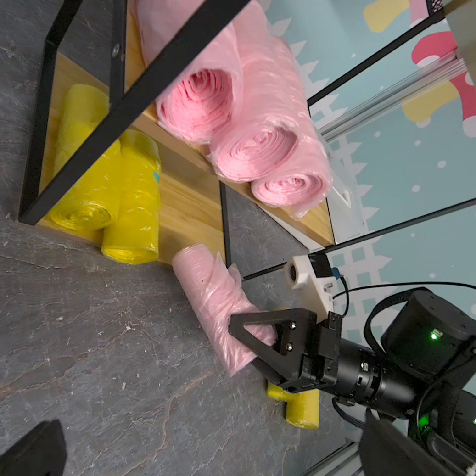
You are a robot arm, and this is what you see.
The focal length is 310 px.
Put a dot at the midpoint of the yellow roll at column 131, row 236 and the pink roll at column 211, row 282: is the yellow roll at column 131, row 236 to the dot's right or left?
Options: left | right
left

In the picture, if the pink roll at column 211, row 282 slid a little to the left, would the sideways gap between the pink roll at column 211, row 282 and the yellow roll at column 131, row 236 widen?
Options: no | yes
no

